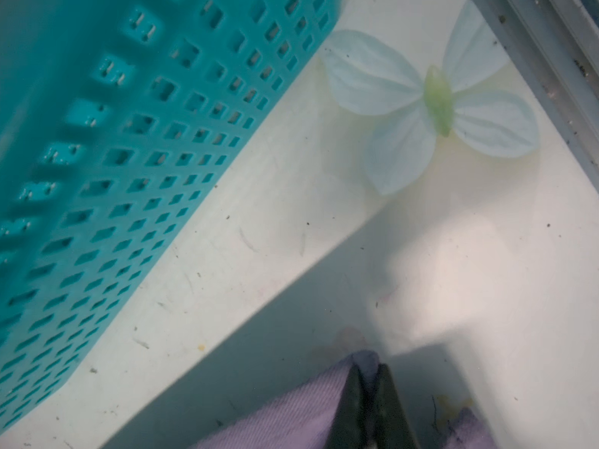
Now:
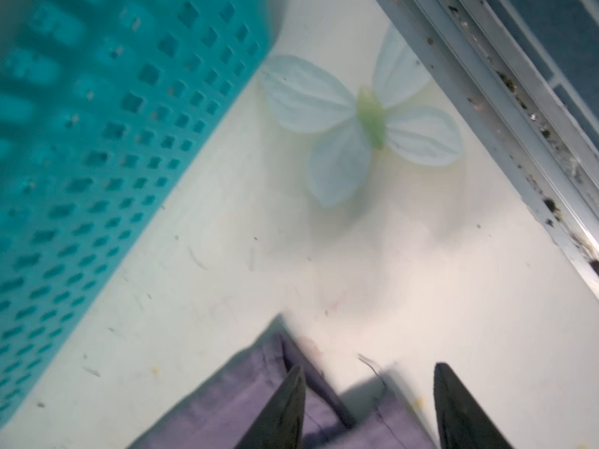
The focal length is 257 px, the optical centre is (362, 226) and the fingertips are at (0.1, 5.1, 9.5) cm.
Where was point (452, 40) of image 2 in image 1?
[529, 18]
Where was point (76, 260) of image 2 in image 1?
[141, 234]
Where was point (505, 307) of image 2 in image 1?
[570, 313]
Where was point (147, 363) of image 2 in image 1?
[193, 340]
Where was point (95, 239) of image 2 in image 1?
[159, 215]
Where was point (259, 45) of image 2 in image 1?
[329, 17]
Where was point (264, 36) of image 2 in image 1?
[334, 7]
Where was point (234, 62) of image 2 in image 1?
[305, 34]
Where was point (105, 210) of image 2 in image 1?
[172, 185]
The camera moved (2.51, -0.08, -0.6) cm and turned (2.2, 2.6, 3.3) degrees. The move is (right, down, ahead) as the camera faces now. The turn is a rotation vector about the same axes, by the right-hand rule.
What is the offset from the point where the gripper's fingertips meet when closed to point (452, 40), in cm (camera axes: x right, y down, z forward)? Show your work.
Same point in image 1: (529, 18)
Lens distortion: small
Without the rotation = (529, 18) rotated by (-2.2, -2.6, -3.3) degrees = (497, 31)
Shift in x = 497 - 452 = 45 px
Pixels from centre = 497 - 362 = 135 px
Depth = (focal length * move right - pixels from centre * move ahead) / shift = (257 * 2.51 - 135 * (-0.6)) / 45 = (645.07 - (-81)) / 45 = 726.07 / 45 = 16.1 cm
Right of the camera: about 5.7 cm
Down from the camera: about -10.9 cm
Offset = (right, down, depth) - fingertips = (5.7, -10.9, 16.1) - (0.1, 5.1, 9.5) = (5.6, -16.0, 6.6) cm
If I closed now, would that point be between the fingertips? no
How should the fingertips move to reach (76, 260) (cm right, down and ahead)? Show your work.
Same point in image 1: (141, 234)
Lens distortion: small
Without the rotation = (141, 234) rotated by (-2.2, -2.6, -3.3) degrees = (120, 258)
Shift in x = 120 - 76 = 44 px
Pixels from centre = 120 - 362 = -242 px
Depth = (focal length * move right - pixels from centre * move ahead) / shift = (257 * 2.51 - (-242) * (-0.6)) / 44 = (645.07 - 145.2) / 44 = 499.87 / 44 = 11.4 cm
Right of the camera = (x - centre x) * depth / focal length = (76 - 362) * 11.4 / 257 = -12.7 cm
Down from the camera = (y - centre y) * depth / focal length = (260 - 226) * 11.4 / 257 = 1.5 cm
Offset = (right, down, depth) - fingertips = (-12.7, 1.5, 11.4) - (0.1, 5.1, 9.5) = (-12.8, -3.6, 1.9) cm
If I closed now, would that point be between the fingertips? no
